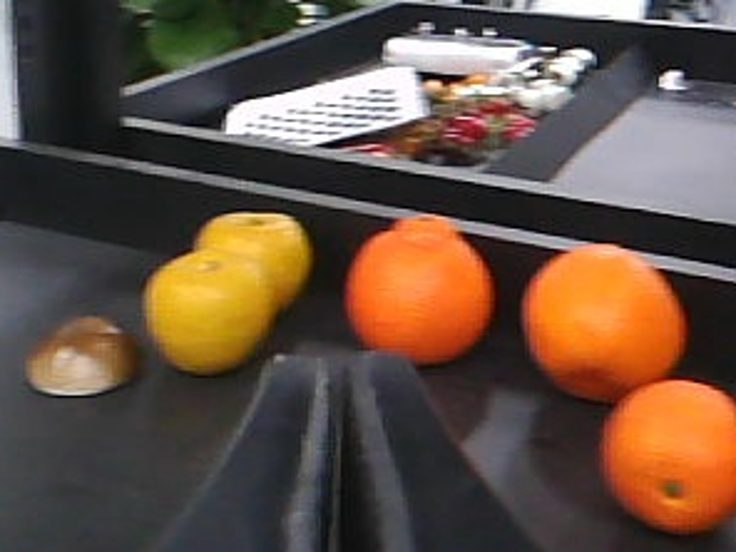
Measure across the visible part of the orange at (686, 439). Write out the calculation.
Real size ≈ 7.5 cm
Edges: (645, 522), (713, 386)
Apparent size = sqrt((713 - 645)^2 + (522 - 386)^2) = 152 px
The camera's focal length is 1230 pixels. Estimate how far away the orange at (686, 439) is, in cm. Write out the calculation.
Depth = focal length * real size / apparent size = 1230 * 7.5 / 152 = 60.7 cm
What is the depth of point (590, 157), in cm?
123.3
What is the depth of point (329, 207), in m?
0.901
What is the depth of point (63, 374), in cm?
76.4
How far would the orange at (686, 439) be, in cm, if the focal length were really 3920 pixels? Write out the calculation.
Depth = focal length * real size / apparent size = 3920 * 7.5 / 152 = 193.4 cm
